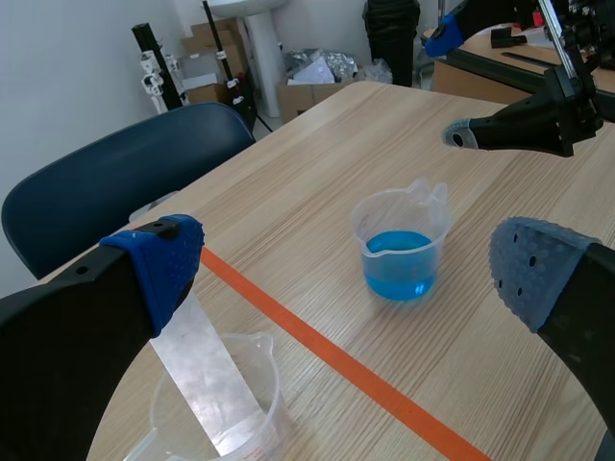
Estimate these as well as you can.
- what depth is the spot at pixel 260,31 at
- 210.3 cm.
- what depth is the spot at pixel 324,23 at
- 225.1 cm.
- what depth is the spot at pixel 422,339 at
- 35.5 cm.
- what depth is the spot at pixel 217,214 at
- 54.9 cm.
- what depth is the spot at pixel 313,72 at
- 205.7 cm.
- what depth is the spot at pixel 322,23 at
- 224.9 cm.
